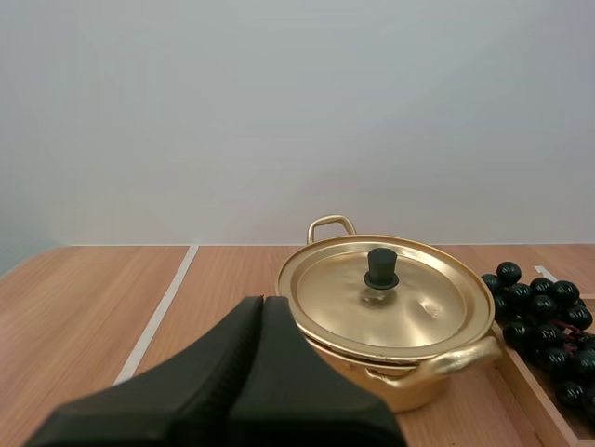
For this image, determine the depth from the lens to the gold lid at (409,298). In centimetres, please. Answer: It's 27.4 centimetres away.
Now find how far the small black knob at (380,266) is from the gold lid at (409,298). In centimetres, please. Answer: That's roughly 3.2 centimetres.
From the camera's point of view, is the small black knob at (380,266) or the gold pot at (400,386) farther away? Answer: The small black knob lies farther out.
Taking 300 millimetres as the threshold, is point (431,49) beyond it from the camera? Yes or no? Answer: Yes
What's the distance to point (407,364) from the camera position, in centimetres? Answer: Its depth is about 21.5 centimetres.
